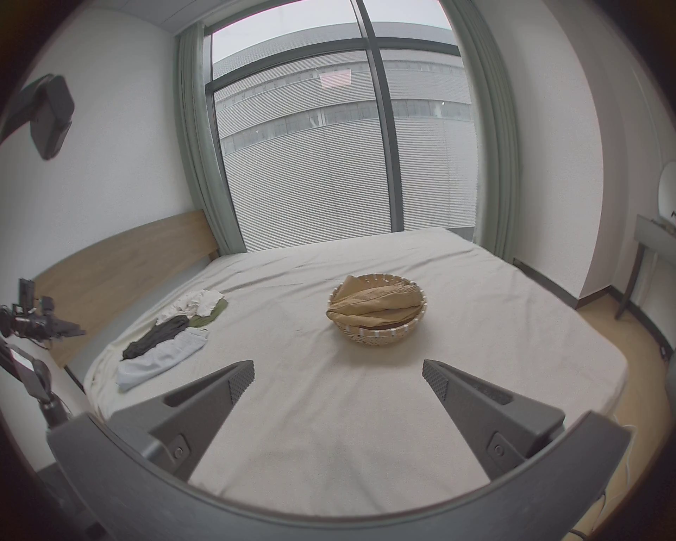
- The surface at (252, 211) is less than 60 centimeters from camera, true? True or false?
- false
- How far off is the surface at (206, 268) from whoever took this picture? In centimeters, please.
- About 127.9 centimeters.
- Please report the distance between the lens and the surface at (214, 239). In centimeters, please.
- Roughly 146.5 centimeters.
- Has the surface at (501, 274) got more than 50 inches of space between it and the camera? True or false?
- false
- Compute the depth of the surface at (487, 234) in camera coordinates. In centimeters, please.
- 121.7 centimeters from the camera.
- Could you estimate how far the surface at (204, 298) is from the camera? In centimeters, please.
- Around 70.9 centimeters.
